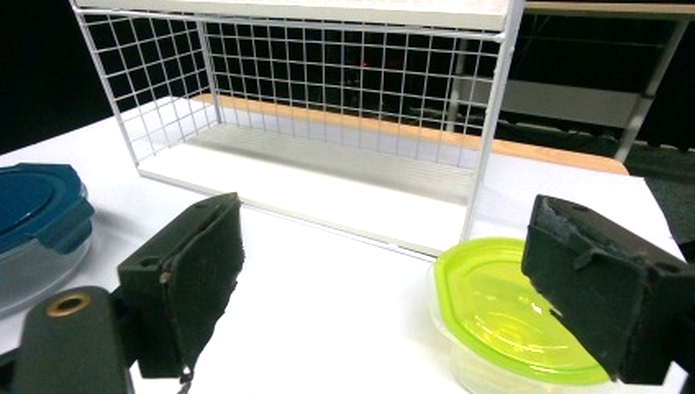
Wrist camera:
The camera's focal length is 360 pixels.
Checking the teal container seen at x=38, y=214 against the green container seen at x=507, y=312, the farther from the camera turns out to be the teal container.
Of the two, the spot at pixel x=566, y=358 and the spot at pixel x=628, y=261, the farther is the spot at pixel x=566, y=358.
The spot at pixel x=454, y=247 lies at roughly 24.1 cm from the camera.
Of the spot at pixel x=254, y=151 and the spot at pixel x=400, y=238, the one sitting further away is the spot at pixel x=254, y=151.
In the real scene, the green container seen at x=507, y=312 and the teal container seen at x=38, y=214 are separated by 33.8 cm, point to point.
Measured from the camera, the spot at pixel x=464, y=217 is 32.3 cm away.
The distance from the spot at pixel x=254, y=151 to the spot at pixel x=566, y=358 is 39.8 cm.
